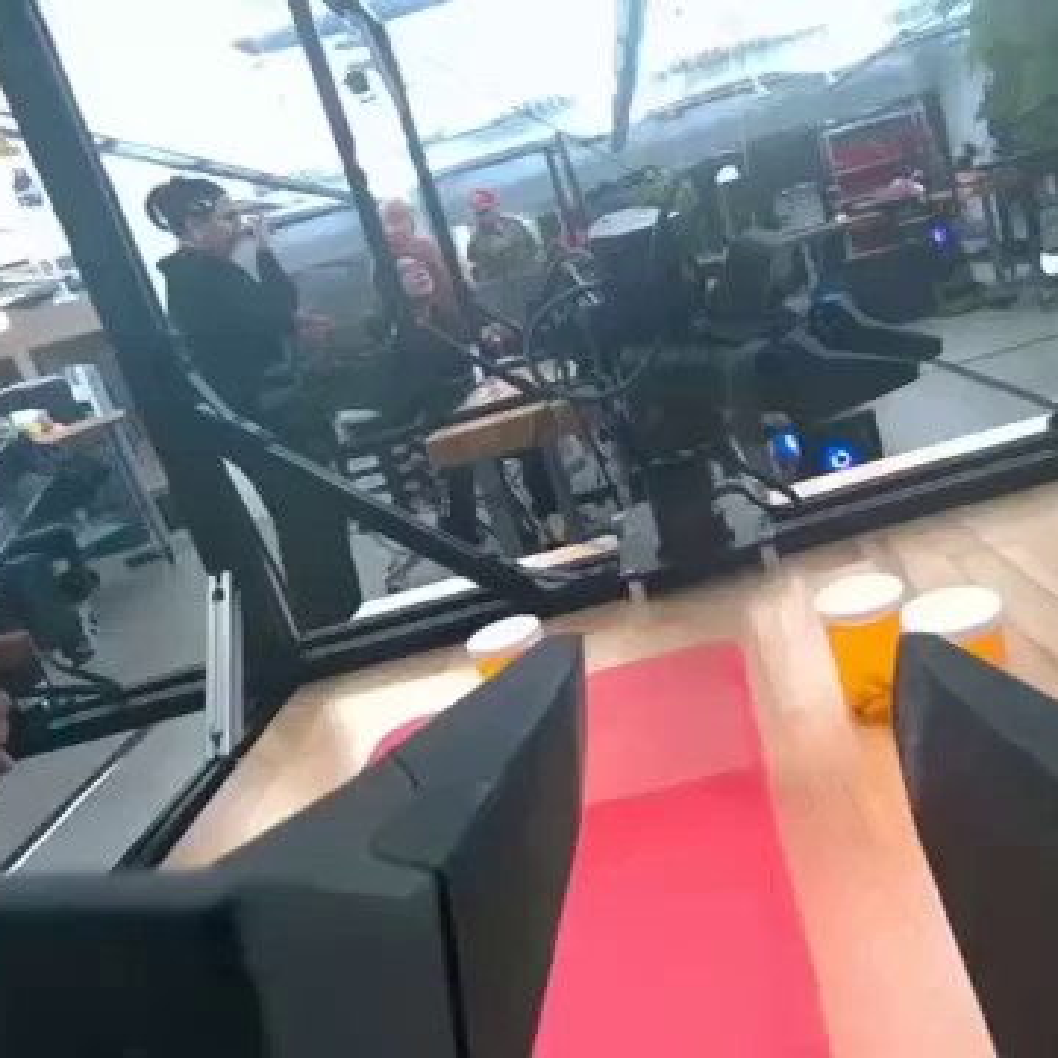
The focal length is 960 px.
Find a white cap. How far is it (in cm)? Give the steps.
Pixel: (856, 601)
Opposite edges: (815, 599), (900, 599)
Apparent size = 900 - 815 = 85 px
Physical size ≈ 4.4 cm
Distance = focal length × physical size / apparent size = 960 × 4.4 / 85 = 49.7 cm
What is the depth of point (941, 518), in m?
0.74
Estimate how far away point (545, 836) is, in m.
0.08
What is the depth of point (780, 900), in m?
0.38
